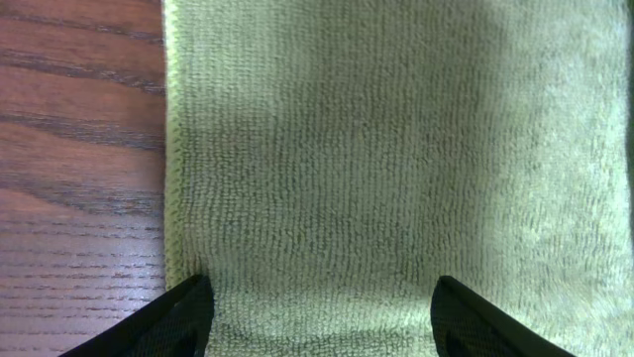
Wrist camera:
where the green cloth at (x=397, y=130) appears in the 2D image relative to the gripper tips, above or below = above
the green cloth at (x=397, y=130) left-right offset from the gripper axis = 2.5cm to the right
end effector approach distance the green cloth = 2.4cm
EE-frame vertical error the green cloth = 4.2cm up
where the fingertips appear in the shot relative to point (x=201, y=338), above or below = above
